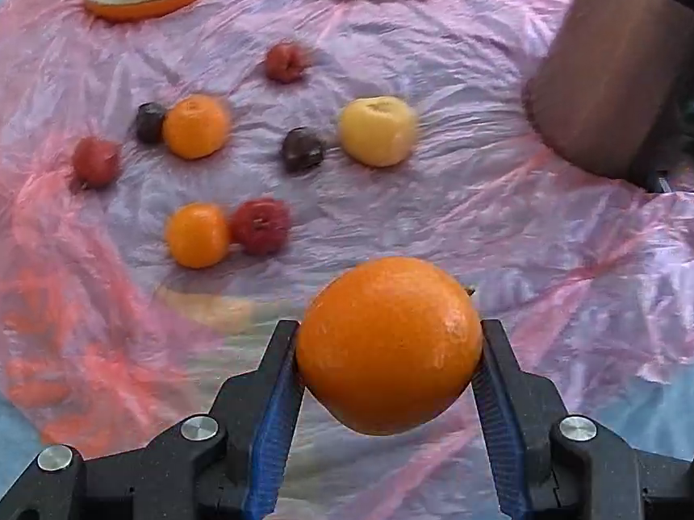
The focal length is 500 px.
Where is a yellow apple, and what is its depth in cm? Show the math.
Position in the image: (379, 126)
Opposite edges: (339, 131), (416, 131)
Span in pixels = 416 - 339 = 77 px
Real span ≈ 5.1 cm
Distance from the camera = focal length * real span / span in pixels = 500 * 5.1 / 77 = 33.1 cm
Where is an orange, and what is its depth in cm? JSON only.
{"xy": [388, 341], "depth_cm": 9.6}
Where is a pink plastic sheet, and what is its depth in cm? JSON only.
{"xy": [60, 290], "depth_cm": 23.2}
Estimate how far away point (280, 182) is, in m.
0.316
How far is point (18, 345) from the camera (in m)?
0.210
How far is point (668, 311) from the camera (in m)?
0.277
